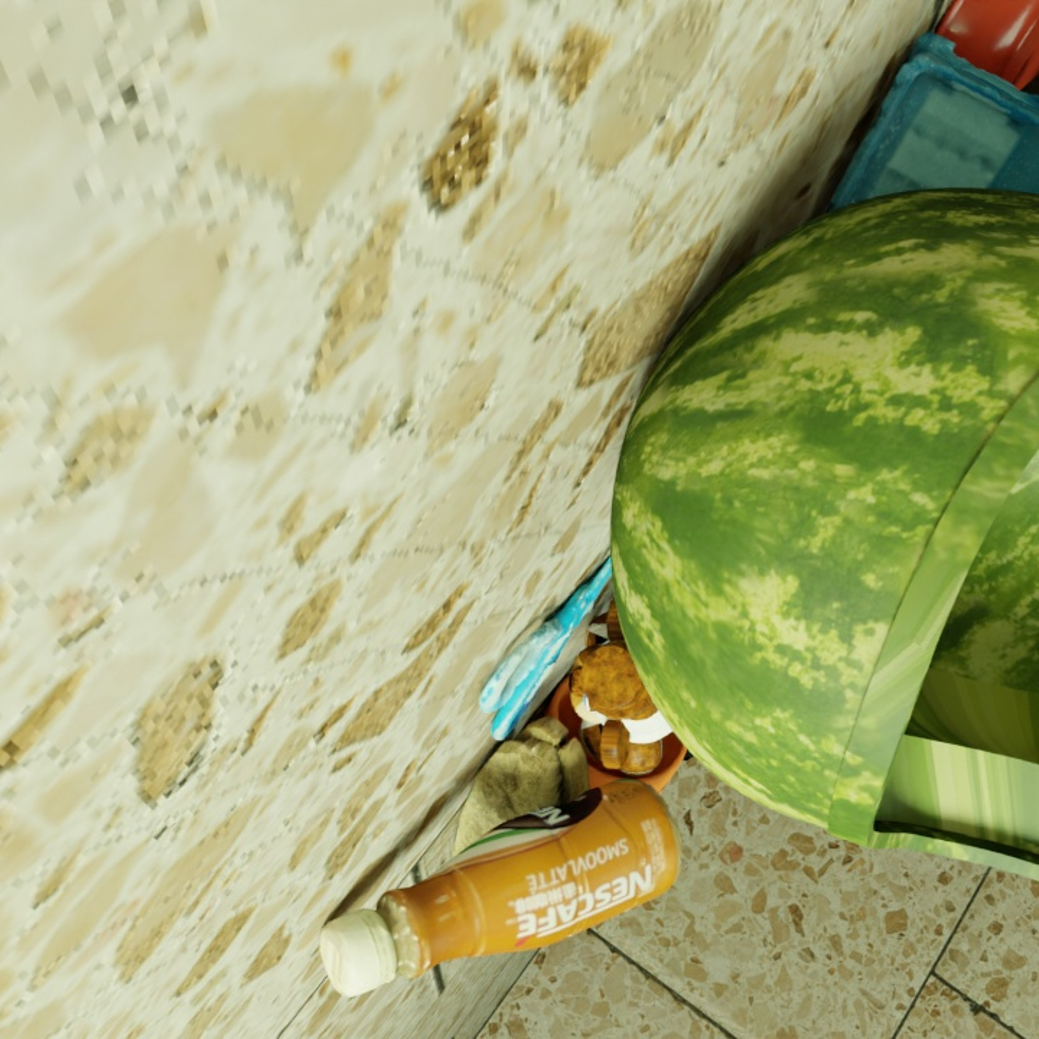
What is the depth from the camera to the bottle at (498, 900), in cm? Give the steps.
Opposite edges: (323, 969), (676, 827)
Physical span across the line of sight ≈ 17.1 cm
Span in pixels = √((676 − 323)² + (969 − 827)²) = 380 px
Focal length ≈ 1320 px
Distance = focal length × physical span ÷ span in pixels = 1320 × 17.1 ÷ 380 = 59.4 cm
